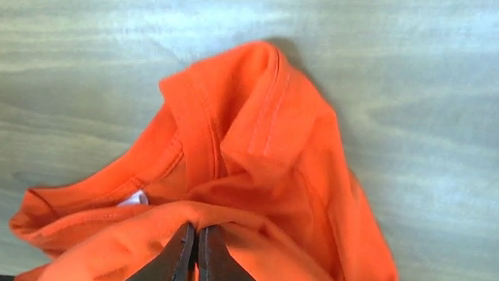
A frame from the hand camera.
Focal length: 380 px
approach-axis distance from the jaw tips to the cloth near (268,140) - 61 millimeters
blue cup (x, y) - not visible
